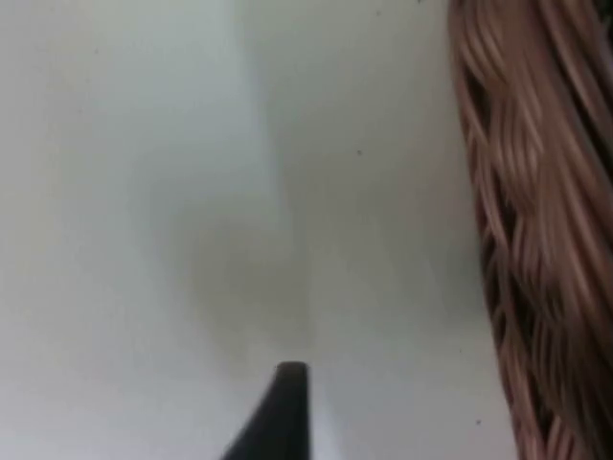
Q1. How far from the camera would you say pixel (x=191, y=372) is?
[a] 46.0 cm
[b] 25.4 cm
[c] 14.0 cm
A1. c

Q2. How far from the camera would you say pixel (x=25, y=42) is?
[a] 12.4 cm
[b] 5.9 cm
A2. a

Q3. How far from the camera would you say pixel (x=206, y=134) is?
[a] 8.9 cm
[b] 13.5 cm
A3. b

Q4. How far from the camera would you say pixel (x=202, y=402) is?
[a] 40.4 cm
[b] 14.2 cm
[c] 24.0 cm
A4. b

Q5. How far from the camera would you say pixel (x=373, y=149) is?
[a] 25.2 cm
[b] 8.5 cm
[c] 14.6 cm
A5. c

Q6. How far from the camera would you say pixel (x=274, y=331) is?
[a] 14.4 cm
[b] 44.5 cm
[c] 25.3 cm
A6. a

